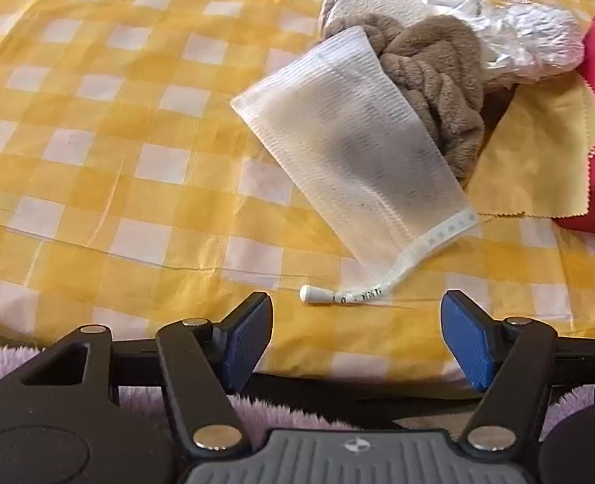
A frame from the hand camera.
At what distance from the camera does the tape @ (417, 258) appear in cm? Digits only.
25.9
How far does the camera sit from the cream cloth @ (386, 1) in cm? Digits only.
30.7
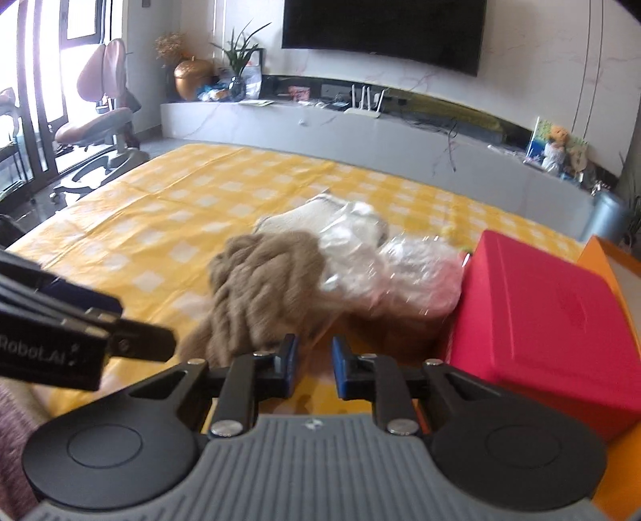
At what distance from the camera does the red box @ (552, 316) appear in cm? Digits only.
11.1
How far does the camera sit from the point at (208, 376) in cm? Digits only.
8.4
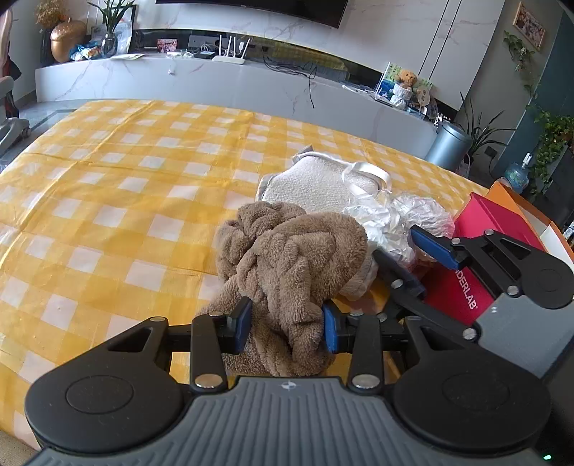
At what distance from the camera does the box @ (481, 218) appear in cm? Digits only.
19.5
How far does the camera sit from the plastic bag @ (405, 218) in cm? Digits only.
20.1
